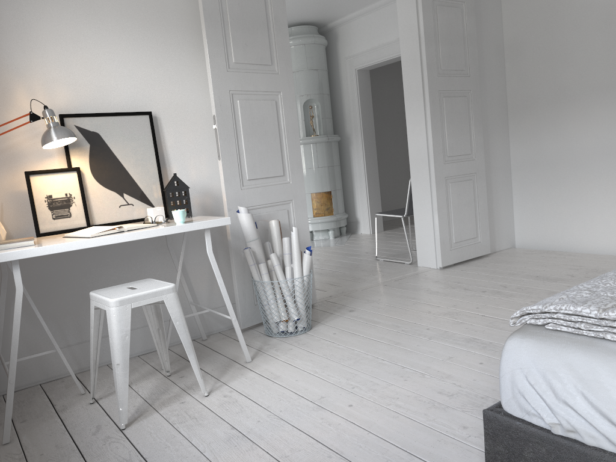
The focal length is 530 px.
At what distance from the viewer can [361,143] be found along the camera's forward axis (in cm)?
695

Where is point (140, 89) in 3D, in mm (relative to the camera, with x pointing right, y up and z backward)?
(-963, 800, -3066)

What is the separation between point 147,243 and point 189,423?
4.15 ft

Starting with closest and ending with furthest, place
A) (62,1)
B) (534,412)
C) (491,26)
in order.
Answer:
(534,412)
(62,1)
(491,26)

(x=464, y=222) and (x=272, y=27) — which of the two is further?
(x=464, y=222)

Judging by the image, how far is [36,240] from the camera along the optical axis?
98.8 inches

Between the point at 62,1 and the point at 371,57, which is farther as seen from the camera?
the point at 371,57

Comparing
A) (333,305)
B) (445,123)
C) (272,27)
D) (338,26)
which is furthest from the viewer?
(338,26)

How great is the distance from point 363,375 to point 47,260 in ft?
5.73

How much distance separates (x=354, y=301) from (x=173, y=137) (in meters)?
1.67

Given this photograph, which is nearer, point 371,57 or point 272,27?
point 272,27

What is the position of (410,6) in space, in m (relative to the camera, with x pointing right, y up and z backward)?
(0.84, 1.82, -4.36)

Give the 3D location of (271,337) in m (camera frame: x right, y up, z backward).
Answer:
(-0.22, -0.65, -3.18)

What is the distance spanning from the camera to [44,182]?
8.91 ft

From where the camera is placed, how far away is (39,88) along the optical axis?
277 cm

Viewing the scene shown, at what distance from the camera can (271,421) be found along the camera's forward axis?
2.13 metres

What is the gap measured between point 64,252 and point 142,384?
834 mm

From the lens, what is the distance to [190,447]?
198 cm

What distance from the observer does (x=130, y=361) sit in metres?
3.01

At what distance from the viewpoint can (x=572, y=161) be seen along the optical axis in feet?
15.1

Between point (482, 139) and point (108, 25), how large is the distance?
10.6ft

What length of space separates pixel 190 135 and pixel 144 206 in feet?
1.78

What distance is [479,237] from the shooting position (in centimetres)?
478
